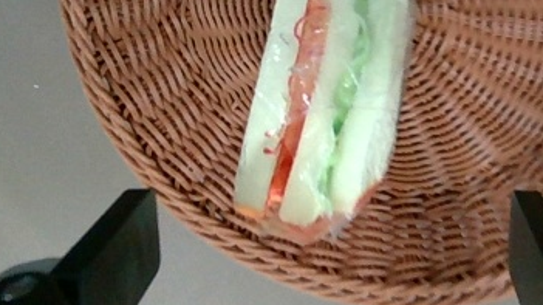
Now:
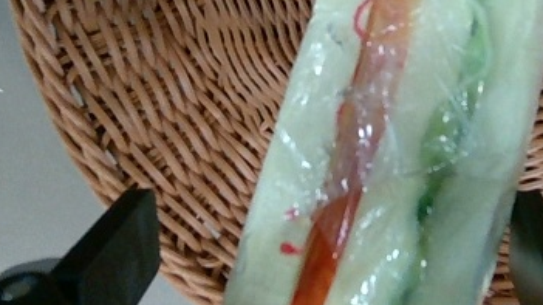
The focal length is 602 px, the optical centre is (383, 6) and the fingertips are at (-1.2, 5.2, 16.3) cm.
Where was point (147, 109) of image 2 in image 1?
[153, 92]
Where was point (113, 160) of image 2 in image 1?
[131, 127]
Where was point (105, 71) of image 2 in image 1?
[125, 67]
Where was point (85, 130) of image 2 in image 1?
[113, 106]
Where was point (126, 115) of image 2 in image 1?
[139, 96]
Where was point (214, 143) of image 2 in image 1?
[199, 117]
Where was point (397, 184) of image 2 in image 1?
[323, 113]
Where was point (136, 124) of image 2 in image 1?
[146, 103]
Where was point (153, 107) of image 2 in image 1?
[158, 92]
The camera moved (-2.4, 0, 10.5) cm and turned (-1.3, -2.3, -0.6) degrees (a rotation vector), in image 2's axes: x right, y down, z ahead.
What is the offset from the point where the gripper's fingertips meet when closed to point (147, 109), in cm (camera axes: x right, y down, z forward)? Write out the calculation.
Match in image 1: (153, 92)
Lens distortion: small
Without the rotation = (153, 92) rotated by (1.3, 2.3, 0.6) degrees = (180, 75)
Disparity in y = 75 − 109 = -34 px
Pixels from centre = 75 − 6 = 69 px
Depth = (focal length × move down − pixels from centre × move ahead) ÷ disparity = (602 × 0 − 69 × 10.5) ÷ (-34) = (0 − 724.5) ÷ (-34) = -724.5 ÷ (-34) = 21.3 cm
Right of the camera = (x − centre x) × depth ÷ focal length = (147 − 383) × 21.3 ÷ 602 = -8.4 cm
Down from the camera = (y − centre y) × depth ÷ focal length = (109 − 6) × 21.3 ÷ 602 = 3.6 cm
Offset = (right, down, depth) − fingertips = (-8.4, 3.6, 21.3) − (-1.2, 5.2, 16.3) = (-7.2, -1.6, 5.0) cm
Would closing now pinch that exact spot? no
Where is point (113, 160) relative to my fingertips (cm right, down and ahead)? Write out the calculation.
Match in image 1: (131, 127)
Lens distortion: small
Without the rotation = (131, 127) rotated by (1.3, 2.3, 0.6) degrees = (159, 109)
Disparity in y = 109 − 160 = -51 px
Pixels from centre = 109 − 6 = 103 px
Depth = (focal length × move down − pixels from centre × move ahead) ÷ disparity = (602 × 0 − 103 × 10.5) ÷ (-51) = (0 − 1081.5) ÷ (-51) = -1081.5 ÷ (-51) = 21.2 cm
Right of the camera = (x − centre x) × depth ÷ focal length = (113 − 383) × 21.2 ÷ 602 = -9.5 cm
Down from the camera = (y − centre y) × depth ÷ focal length = (160 − 6) × 21.2 ÷ 602 = 5.4 cm
Offset = (right, down, depth) − fingertips = (-9.5, 5.4, 21.2) − (-1.2, 5.2, 16.3) = (-8.3, 0.2, 4.9) cm
Would closing now pinch that exact spot? no
